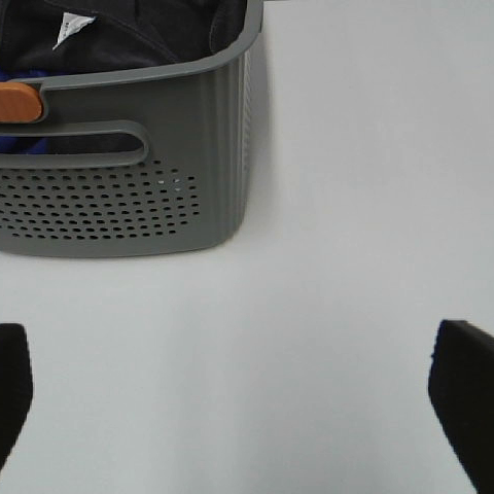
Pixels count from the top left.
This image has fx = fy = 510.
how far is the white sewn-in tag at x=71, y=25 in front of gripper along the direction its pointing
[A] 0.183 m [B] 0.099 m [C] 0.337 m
C
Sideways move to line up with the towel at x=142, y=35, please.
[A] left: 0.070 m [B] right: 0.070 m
A
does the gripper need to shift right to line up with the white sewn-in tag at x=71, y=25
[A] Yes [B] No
B
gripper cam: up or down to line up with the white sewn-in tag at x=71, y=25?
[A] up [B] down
A
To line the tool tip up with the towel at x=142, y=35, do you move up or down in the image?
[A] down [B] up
B
